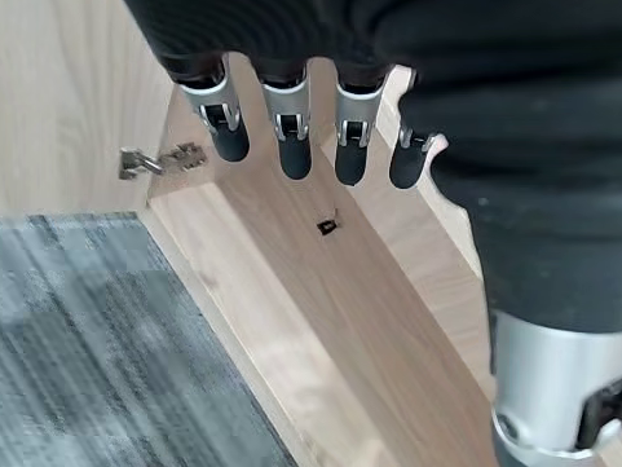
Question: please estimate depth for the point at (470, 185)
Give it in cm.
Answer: Approximately 6.2 centimetres.

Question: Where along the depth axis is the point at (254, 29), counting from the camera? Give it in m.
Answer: I'd estimate 0.078 metres.

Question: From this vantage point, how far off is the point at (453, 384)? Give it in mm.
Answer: I'd say 637 millimetres.

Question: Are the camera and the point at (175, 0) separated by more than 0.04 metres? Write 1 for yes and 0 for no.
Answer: 1

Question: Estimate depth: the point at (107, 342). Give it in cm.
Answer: Approximately 51.5 centimetres.

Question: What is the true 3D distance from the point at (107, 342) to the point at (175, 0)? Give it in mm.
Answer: Roughly 530 millimetres.

